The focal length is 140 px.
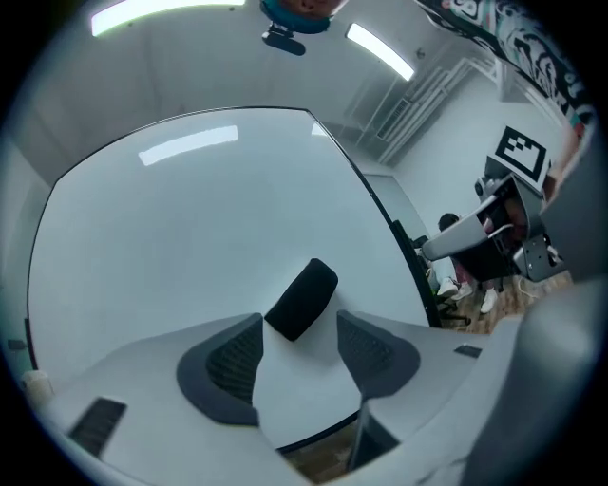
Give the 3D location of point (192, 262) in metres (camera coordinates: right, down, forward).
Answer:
(-0.161, 0.030, 0.176)

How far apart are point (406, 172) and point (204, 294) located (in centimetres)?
378.5

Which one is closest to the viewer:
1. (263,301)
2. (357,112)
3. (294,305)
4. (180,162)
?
(294,305)

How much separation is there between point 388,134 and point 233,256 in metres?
3.476

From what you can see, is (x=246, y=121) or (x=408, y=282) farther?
(x=246, y=121)

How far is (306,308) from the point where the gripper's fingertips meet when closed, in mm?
66

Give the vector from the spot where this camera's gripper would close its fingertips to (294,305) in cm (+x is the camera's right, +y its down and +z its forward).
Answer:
(-2.0, 2.4, 5.6)

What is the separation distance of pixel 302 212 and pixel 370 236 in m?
0.154

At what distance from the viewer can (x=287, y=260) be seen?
0.219 meters

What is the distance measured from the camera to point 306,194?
0.919 ft

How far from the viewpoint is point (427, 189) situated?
7.463 ft

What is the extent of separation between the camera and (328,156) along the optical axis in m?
0.356

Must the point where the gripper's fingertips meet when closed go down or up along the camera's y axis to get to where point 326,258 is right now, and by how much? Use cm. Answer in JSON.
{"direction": "up", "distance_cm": 2.5}

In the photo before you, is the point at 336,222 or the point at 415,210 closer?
the point at 336,222

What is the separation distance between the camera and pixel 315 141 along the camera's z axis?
370 millimetres

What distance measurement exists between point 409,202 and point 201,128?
352.7 centimetres

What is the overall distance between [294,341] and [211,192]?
0.916 ft

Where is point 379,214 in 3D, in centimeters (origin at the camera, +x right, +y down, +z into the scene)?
(18.6, -6.9, 32.5)

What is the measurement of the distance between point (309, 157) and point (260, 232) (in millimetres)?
241

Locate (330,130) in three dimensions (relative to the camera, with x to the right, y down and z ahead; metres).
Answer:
(0.521, -2.196, 2.377)

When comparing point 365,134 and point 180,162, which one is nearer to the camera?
point 180,162

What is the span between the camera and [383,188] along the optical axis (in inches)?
96.27

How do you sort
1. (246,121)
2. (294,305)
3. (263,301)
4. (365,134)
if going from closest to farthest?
(294,305)
(263,301)
(246,121)
(365,134)

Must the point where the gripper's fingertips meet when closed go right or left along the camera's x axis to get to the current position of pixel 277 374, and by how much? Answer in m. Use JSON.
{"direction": "left", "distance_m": 0.043}

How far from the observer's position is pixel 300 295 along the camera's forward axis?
0.173 meters

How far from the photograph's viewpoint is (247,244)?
21.0 cm

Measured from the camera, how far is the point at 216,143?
0.271 metres
